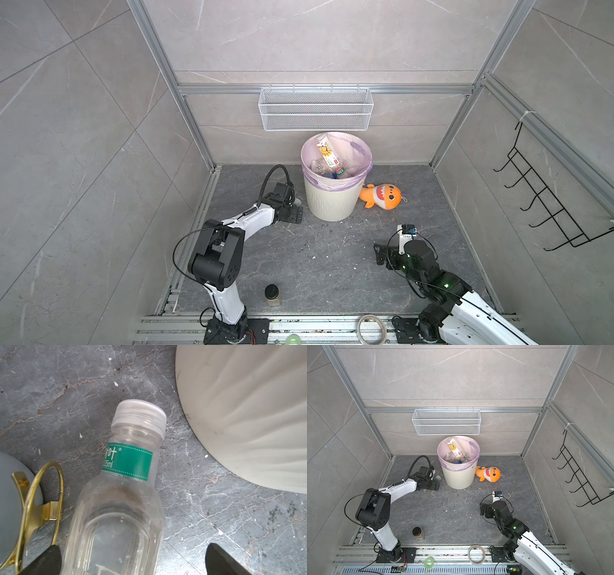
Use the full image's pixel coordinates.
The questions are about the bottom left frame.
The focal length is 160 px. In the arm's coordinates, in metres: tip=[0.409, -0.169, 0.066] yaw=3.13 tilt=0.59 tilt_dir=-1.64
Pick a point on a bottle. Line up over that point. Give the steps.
Bottle: pixel (116, 526)
Where the gripper would land: (130, 531)
Error right in the picture ~ -0.010 m
Error up in the picture ~ 0.017 m
Picture right, in the arm's axes = (cos(yaw), sin(yaw)) = (cos(3.13), sin(3.13)) = (-1.000, 0.012)
Picture up, in the arm's axes = (-sin(yaw), cos(yaw)) = (-0.012, -1.000)
Move = error right * picture right + error up * picture up = -0.010 * (-1.000, 0.012) + 0.017 * (-0.012, -1.000) = (0.010, -0.017) m
Target = tip + move = (0.409, -0.169) + (0.010, -0.017) = (0.419, -0.186) m
Distance to move = sqrt(0.010**2 + (-0.017)**2) = 0.01972 m
Lined up already (within 0.02 m)? 0.01972 < 0.02, so yes
